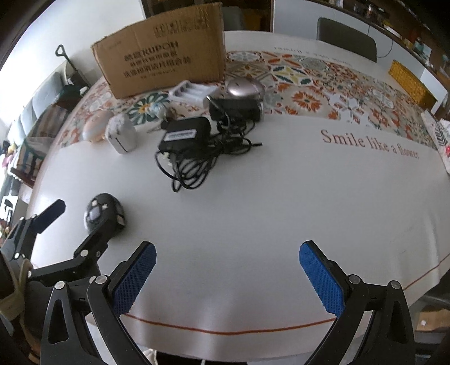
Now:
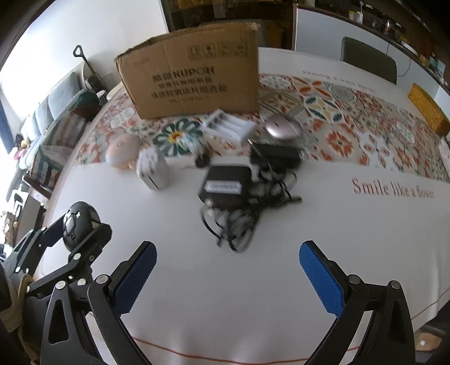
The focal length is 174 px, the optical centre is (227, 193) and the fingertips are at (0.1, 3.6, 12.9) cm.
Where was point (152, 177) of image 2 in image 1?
[119, 139]
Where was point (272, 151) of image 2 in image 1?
[231, 105]
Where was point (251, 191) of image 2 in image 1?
[209, 140]
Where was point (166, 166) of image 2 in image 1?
[134, 131]
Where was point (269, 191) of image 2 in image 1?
[227, 137]
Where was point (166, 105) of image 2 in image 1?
[138, 83]
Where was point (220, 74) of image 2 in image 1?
[184, 47]
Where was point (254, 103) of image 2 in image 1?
[218, 71]
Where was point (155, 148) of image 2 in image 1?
[123, 114]
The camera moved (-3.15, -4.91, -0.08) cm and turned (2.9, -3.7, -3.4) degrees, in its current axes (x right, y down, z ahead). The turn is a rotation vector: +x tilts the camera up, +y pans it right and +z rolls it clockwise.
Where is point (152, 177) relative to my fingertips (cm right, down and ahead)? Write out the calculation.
Match in image 1: (119, 139)
Lens distortion: too large to triangulate
Estimated depth ≈ 19.5 cm
Right of the camera ≈ -9.1 cm
Down from the camera ≈ -1.9 cm
Offset = (right, down, depth) − fingertips = (-9.1, -1.9, 19.5) − (0.1, 3.6, 12.9) = (-9.2, -5.5, 6.6) cm
Would the fingertips close on that exact spot? no
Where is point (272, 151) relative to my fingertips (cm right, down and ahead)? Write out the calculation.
Match in image 1: (231, 105)
Lens distortion: too large to triangulate
Estimated depth ≈ 20.1 cm
Right of the camera ≈ 5.4 cm
Down from the camera ≈ -5.0 cm
Offset = (right, down, depth) − fingertips = (5.4, -5.0, 20.1) − (0.1, 3.6, 12.9) = (5.3, -8.6, 7.2) cm
Would the fingertips close on that exact spot? no
